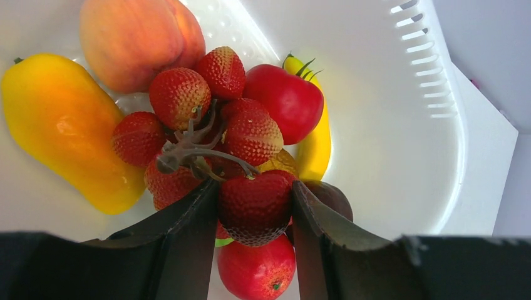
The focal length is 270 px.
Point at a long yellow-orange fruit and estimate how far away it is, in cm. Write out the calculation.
Location: (63, 125)
Edge pixels: (43, 163), (110, 97)
Span in pixels = sqrt((110 - 43)**2 + (163 - 97)**2) = 94 px
Real span ~ 6.0 cm
Depth = focal length * real span / span in pixels = 270 * 6.0 / 94 = 17.2 cm
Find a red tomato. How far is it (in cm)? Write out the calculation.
Location: (284, 96)
Edge pixels: (258, 66), (312, 129)
Span in pixels = sqrt((312 - 258)**2 + (129 - 66)**2) = 83 px
Real span ~ 7.6 cm
Depth = focal length * real span / span in pixels = 270 * 7.6 / 83 = 24.7 cm
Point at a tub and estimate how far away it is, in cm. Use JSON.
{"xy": [401, 157], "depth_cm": 28.5}
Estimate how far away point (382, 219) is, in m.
0.283
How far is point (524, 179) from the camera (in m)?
0.731
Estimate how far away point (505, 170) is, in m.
0.714
